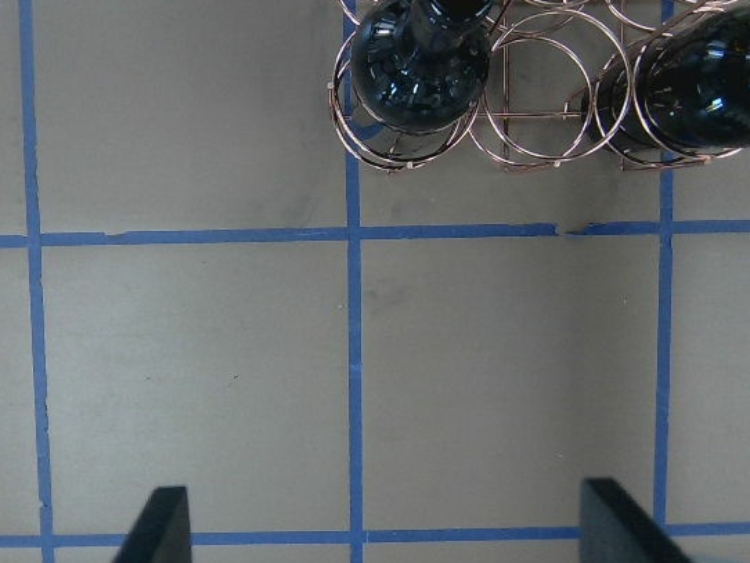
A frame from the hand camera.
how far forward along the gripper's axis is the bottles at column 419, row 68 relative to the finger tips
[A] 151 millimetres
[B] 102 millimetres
[A] 151 millimetres
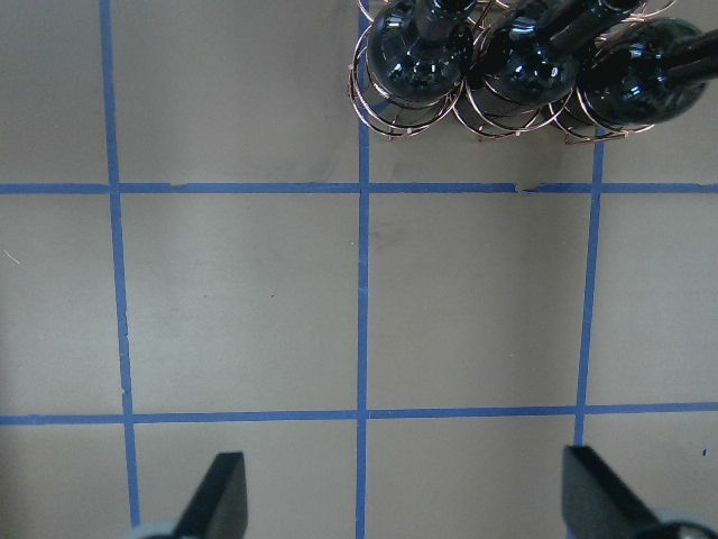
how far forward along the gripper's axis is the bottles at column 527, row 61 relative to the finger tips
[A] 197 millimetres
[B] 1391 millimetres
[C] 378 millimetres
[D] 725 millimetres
[A] 197 millimetres
